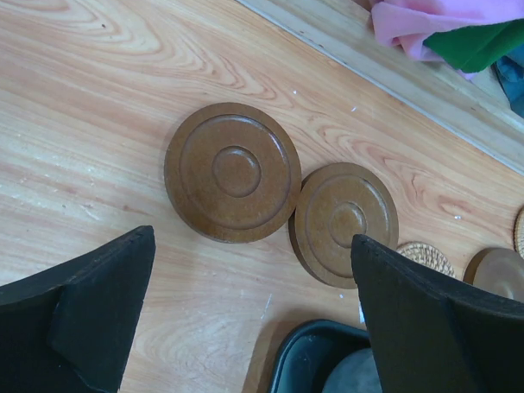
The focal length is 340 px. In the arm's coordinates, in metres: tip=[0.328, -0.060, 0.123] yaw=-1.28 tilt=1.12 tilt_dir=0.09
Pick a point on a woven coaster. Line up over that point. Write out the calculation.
Woven coaster: pixel (423, 254)
Spot straight below the gripper: (196, 249)
Gap right in the picture ≈ 0.221 m
Gap up in the picture ≈ 0.004 m
Picture right, in the arm's axes = (cos(yaw), sin(yaw)) = (cos(-1.28), sin(-1.28)) = (0.287, -0.958)
Picture up, in the arm's axes = (-sin(yaw), cos(yaw)) = (0.958, 0.287)
Move = gap right × picture right + gap up × picture up = 0.221 × (0.287, -0.958) + 0.004 × (0.958, 0.287) = (0.067, -0.211) m
Goal = tip + move = (0.328, -0.060) + (0.067, -0.211) = (0.395, -0.271) m
Distance to move = √(0.067² + (-0.211)²) = 0.221 m
Already lined up (within 0.02 m)? 0.221 ≥ 0.02, so no
